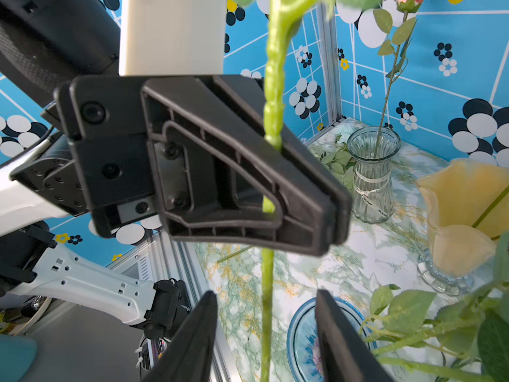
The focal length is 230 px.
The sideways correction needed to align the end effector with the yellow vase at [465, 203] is 32.9 centimetres to the right.
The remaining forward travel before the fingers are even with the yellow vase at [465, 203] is 24.9 centimetres.
